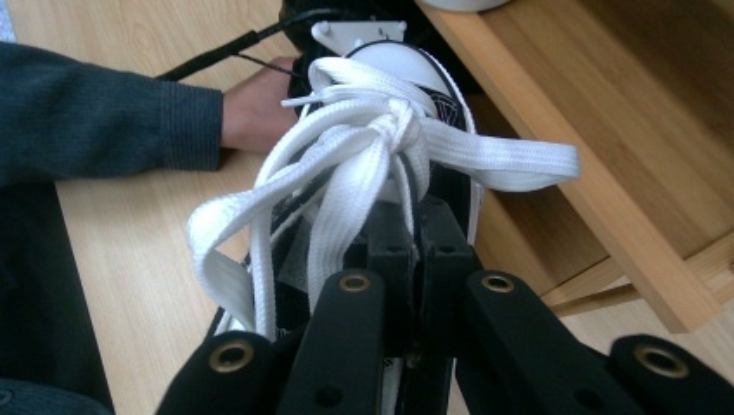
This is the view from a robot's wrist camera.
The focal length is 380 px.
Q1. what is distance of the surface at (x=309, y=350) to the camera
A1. 56 mm from the camera.

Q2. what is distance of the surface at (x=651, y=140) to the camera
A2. 186 mm from the camera.

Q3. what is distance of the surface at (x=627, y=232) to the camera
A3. 160 mm from the camera.

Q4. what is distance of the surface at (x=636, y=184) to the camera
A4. 175 mm from the camera.

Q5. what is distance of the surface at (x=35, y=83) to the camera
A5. 281 mm from the camera.

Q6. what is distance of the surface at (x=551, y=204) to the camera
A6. 373 mm from the camera.

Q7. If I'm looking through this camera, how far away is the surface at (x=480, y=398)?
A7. It's about 69 mm away.

